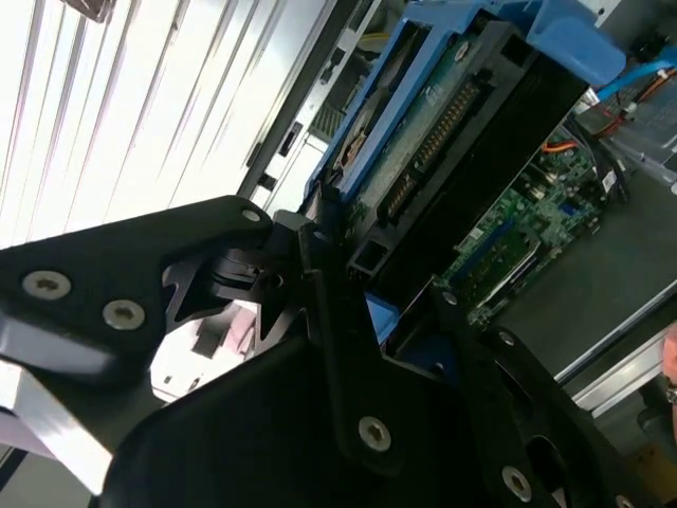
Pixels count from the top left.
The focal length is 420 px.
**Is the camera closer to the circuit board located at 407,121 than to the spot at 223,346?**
yes

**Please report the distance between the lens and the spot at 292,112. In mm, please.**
276 millimeters

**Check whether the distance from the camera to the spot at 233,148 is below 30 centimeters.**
no

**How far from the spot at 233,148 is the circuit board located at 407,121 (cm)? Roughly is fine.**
37 centimeters

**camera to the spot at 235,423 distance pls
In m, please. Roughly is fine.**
0.06 meters

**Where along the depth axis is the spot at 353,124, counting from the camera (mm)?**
187 millimeters

